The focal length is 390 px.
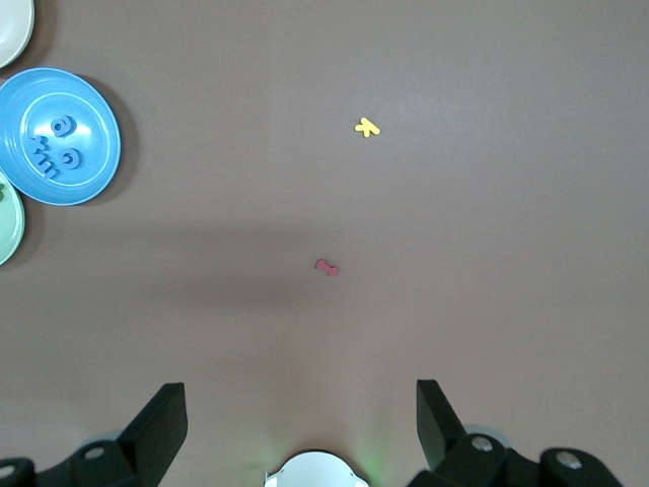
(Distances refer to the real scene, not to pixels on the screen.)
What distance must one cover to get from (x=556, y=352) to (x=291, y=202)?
1.668ft

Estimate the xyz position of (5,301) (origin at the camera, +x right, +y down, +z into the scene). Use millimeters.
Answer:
(-547, 97, 662)

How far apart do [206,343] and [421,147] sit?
0.476 meters

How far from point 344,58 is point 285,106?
0.109m

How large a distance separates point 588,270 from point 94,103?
80.8 centimetres

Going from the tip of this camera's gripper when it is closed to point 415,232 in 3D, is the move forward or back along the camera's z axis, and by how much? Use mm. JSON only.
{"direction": "forward", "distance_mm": 456}

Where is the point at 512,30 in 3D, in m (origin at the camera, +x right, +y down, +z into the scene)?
(0.266, -0.306, 0.556)

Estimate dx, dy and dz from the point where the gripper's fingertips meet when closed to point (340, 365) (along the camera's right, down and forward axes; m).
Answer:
(0.034, 0.146, 0.506)

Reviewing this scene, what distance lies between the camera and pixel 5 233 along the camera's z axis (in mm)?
618

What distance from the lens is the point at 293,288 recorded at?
0.644 metres

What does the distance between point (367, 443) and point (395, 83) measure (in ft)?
1.993

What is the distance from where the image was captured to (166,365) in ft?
2.226

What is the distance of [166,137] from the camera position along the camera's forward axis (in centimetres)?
59.9

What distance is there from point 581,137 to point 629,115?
0.238 ft

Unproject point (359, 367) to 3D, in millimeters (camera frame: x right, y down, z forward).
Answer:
(56, 210, 670)

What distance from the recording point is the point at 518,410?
0.680 m

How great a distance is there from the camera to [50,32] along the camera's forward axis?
572mm

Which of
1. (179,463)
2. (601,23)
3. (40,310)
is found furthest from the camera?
(179,463)

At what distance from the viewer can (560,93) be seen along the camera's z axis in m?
0.572

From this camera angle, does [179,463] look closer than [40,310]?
No

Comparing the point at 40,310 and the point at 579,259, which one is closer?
the point at 579,259

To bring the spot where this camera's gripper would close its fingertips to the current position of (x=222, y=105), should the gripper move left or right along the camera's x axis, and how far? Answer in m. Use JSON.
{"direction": "left", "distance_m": 0.145}

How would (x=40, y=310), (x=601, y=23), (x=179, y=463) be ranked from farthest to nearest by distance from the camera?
(x=179, y=463) → (x=40, y=310) → (x=601, y=23)

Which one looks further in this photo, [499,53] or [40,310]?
[40,310]

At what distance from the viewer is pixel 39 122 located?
0.591m

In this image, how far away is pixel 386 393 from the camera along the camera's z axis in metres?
0.679

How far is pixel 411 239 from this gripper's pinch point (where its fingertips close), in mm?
486
